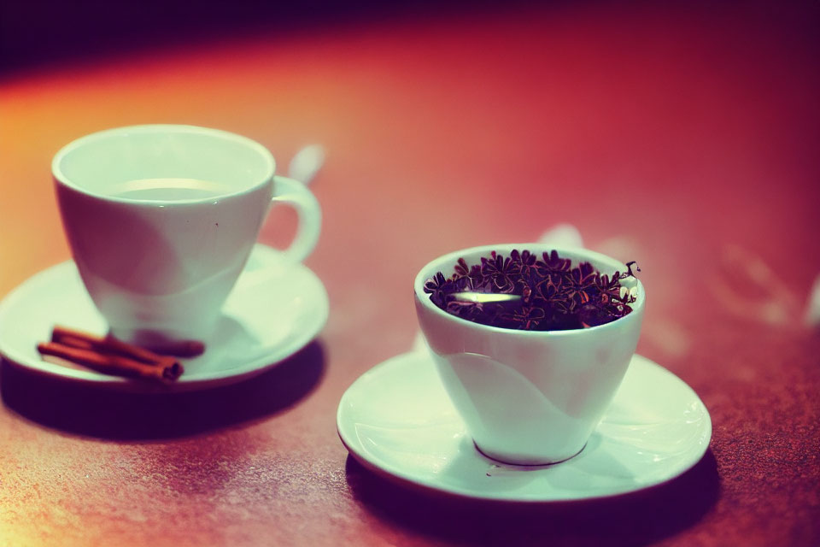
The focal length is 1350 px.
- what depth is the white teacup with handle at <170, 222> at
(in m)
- 0.538 m
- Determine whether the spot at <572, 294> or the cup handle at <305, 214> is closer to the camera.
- the spot at <572, 294>
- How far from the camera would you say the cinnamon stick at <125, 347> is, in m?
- 0.563 m
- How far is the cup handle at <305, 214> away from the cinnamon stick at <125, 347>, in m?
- 0.102 m
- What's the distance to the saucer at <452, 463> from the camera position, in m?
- 0.503 m
